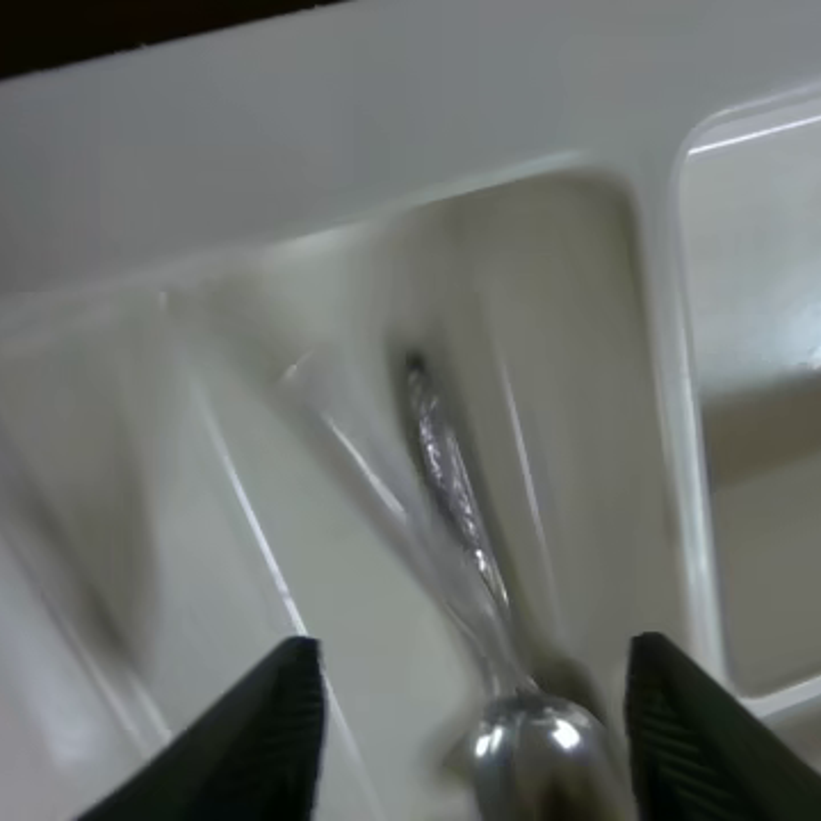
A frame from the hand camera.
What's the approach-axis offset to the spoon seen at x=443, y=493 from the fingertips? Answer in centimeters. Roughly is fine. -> Close to 6 centimetres.
